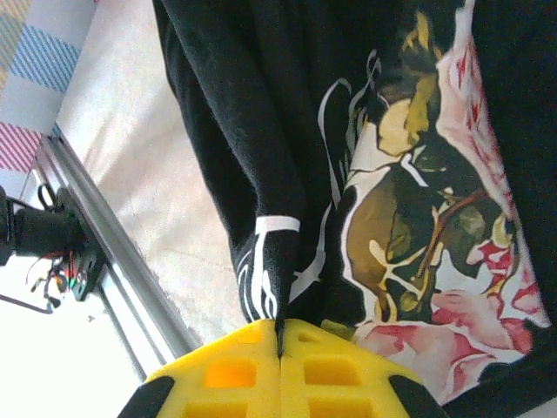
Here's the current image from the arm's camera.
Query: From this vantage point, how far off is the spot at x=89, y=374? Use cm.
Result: Maybe 37.1 centimetres.
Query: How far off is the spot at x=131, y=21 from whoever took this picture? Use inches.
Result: Close to 18.0 inches.
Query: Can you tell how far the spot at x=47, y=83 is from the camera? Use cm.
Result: It's roughly 61.8 centimetres from the lens.
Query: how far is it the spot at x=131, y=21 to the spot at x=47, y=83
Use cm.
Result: Just about 27.4 centimetres.
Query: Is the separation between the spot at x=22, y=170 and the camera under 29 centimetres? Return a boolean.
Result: false
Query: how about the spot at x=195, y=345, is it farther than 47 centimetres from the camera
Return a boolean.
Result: false
